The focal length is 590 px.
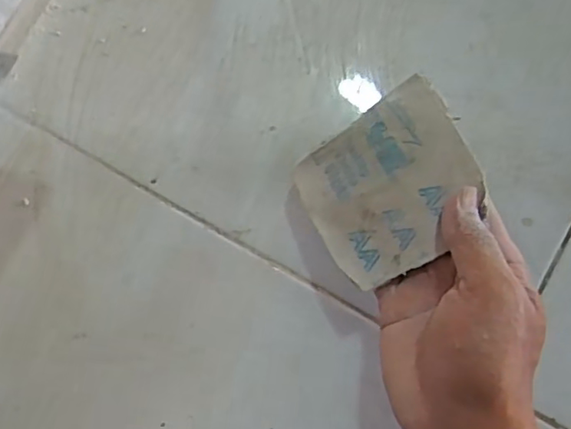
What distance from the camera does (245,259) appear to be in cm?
39.5

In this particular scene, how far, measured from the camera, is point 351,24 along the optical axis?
1.363ft

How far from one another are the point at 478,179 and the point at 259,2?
210 mm

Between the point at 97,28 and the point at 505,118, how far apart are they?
292 mm

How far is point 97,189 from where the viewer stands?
15.94 inches

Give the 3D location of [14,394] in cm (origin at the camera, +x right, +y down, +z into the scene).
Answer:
(-17.6, 11.7, 38.6)

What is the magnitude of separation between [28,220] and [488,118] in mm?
320

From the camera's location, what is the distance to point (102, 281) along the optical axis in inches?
15.64

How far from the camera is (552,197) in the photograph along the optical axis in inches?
15.52

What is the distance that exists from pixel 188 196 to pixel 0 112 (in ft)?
0.48

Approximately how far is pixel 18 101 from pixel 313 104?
206mm

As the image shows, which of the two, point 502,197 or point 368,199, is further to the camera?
point 502,197

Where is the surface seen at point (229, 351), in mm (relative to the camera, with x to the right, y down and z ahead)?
(-37, 89, 385)

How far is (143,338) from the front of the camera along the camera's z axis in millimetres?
392

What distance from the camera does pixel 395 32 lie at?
41.3cm

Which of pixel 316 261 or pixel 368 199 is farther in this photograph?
pixel 316 261

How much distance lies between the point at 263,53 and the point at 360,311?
0.19 m

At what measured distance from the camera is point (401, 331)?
0.32m

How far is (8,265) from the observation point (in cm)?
39.8

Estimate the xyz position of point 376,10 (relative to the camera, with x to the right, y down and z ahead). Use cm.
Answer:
(6.4, -14.3, 41.6)

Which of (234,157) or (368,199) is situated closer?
(368,199)
